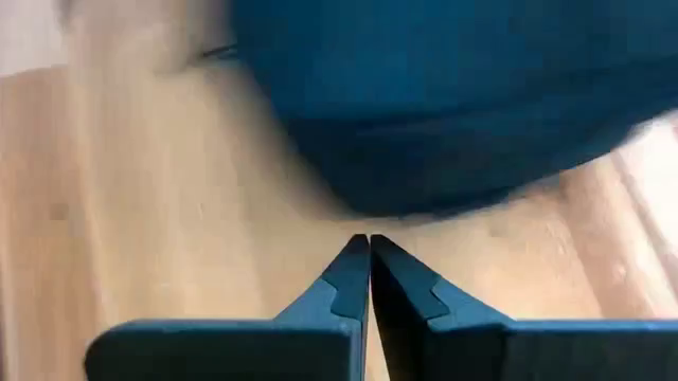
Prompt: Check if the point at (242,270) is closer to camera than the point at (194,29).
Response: yes

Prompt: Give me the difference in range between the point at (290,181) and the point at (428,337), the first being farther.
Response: Subtracting the depth of the point at (428,337) from that of the point at (290,181) gives 15.0 centimetres.

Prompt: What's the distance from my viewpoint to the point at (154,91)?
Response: Relative to the camera, the point at (154,91) sits at a depth of 21.8 centimetres.

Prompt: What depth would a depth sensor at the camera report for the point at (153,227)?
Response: Along the camera's viewing axis, the point at (153,227) is 20.2 centimetres out.

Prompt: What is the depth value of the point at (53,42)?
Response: The point at (53,42) is at a depth of 22.4 centimetres.

